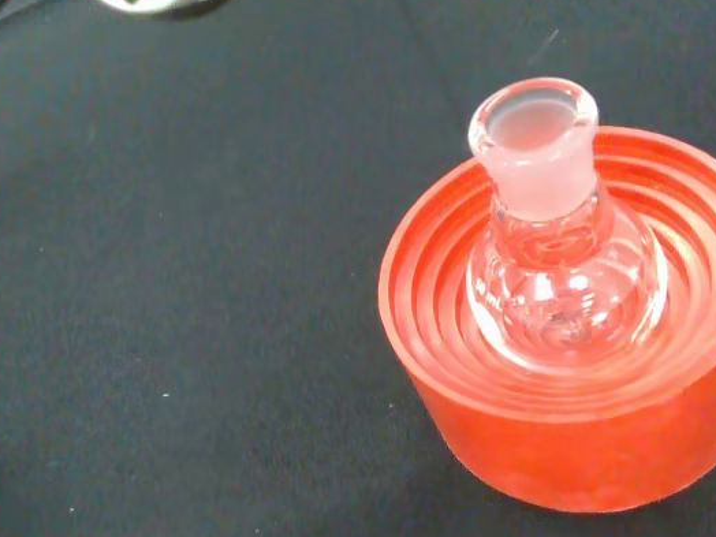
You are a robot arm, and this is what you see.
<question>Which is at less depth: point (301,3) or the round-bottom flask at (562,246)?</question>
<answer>The round-bottom flask at (562,246) is closer to the camera.</answer>
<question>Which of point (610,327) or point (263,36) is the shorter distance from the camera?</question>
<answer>It's point (610,327).</answer>
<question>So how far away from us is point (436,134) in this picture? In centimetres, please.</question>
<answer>Point (436,134) sits about 32.6 centimetres away.</answer>
